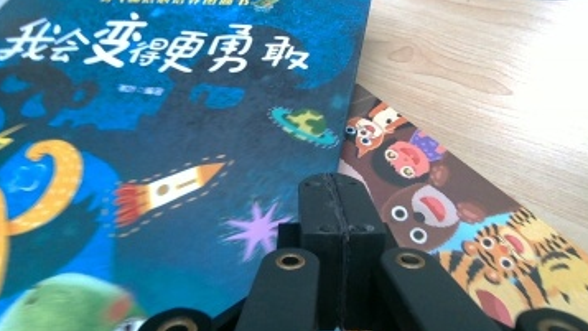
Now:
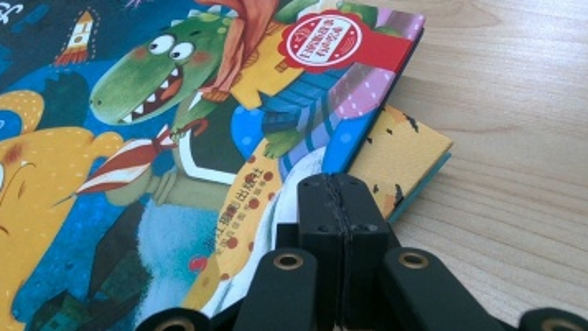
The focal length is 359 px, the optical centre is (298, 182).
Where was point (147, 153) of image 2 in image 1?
hidden
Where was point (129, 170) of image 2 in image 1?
hidden
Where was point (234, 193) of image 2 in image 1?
out of view
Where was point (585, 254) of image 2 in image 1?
out of view
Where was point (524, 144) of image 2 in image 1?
out of view
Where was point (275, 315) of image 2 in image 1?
on the gripper
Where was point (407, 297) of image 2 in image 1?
on the gripper
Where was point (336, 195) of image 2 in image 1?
on the gripper
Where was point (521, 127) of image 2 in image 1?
out of view
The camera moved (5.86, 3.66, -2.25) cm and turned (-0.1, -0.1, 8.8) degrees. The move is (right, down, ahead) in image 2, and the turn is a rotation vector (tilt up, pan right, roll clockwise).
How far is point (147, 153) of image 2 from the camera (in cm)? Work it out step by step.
Match in image 1: hidden, so can't triangulate
Depth by eye ≈ 11.5 cm
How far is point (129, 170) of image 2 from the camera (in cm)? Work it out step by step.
Match in image 1: hidden, so can't triangulate
Depth by eye ≈ 11.1 cm
